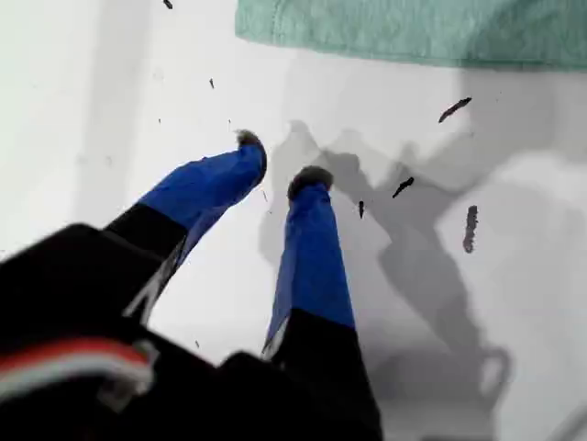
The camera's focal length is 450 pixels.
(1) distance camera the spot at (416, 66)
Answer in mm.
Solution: ~169 millimeters
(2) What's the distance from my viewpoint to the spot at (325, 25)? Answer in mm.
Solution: ~178 millimeters
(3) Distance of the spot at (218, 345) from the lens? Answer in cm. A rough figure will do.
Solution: ~24 centimeters
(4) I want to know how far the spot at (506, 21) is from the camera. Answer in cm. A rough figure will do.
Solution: ~16 centimeters
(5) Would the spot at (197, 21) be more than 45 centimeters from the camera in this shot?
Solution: Nope
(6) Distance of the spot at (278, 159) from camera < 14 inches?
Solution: Yep
